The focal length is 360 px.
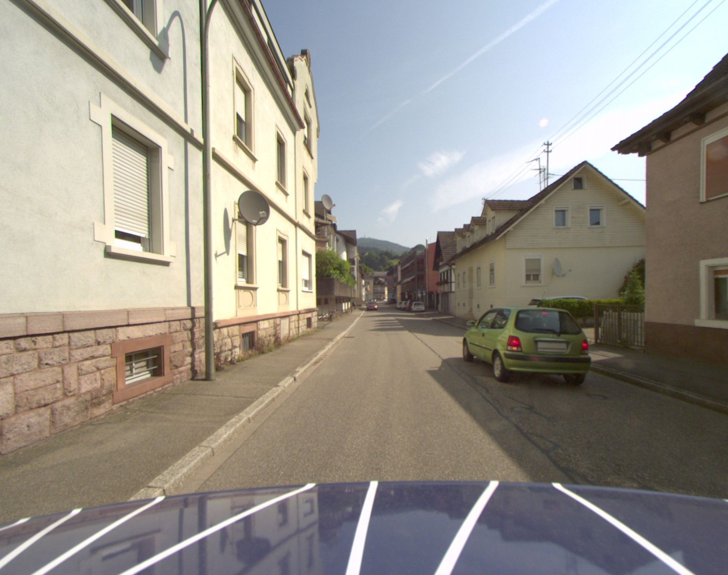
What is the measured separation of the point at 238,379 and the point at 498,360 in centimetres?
517

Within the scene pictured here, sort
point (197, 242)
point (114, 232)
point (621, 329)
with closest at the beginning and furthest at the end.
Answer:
point (114, 232) → point (197, 242) → point (621, 329)

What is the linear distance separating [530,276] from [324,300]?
1776 cm

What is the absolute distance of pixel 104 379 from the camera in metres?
4.50

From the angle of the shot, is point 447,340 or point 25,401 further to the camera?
point 447,340

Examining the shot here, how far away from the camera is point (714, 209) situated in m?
7.36

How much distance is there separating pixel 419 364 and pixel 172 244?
20.3ft

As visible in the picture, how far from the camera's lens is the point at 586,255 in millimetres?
19504

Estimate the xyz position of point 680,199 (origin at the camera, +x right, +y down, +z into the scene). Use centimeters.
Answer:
(741, -204, 818)

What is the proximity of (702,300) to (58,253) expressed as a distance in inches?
452

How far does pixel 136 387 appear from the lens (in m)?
5.36

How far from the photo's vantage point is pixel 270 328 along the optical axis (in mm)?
10955

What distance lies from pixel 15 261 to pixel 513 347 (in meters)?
6.60

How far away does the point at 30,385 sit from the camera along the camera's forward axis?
3601 mm

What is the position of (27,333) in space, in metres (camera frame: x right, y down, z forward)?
(-3.31, 0.46, 3.60)

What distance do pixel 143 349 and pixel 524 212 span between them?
19172mm

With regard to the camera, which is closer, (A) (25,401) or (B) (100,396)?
(A) (25,401)

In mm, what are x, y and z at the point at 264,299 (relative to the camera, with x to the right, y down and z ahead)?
(-2911, 384, 10556)

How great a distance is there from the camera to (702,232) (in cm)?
762

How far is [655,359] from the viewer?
873cm

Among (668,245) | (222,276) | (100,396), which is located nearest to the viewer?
(100,396)

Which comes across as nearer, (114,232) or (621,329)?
(114,232)

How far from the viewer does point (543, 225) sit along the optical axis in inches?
770
